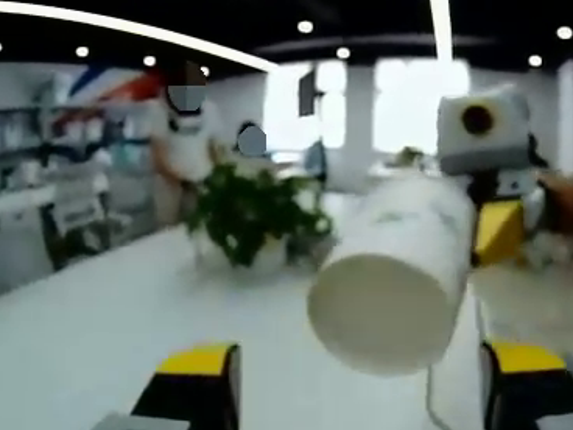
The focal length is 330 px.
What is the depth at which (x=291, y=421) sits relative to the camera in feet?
1.364

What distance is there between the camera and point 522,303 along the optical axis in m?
1.961

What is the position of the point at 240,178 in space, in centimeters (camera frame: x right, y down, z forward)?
(-12.3, -9.6, 87.5)

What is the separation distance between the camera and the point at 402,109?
201.31 inches

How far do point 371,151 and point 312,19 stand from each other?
8.067 ft

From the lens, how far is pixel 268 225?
84.5 cm

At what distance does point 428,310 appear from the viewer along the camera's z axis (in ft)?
0.334

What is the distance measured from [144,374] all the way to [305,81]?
2200mm

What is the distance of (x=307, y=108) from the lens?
2.277m

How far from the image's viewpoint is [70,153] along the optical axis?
13.511ft

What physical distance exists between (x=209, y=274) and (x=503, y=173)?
86.2 cm

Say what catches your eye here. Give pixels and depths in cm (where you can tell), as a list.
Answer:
- white counter (67, 352)
- potted plant (253, 214): 79.2 cm

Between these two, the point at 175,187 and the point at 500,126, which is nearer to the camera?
the point at 500,126

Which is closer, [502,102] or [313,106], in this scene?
[502,102]

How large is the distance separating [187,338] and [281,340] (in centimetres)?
19.4

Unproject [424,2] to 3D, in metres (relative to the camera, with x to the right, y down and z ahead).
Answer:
(1.564, -2.625, 3.199)

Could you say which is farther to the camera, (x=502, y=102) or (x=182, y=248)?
(x=182, y=248)

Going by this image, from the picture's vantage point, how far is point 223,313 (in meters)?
0.732
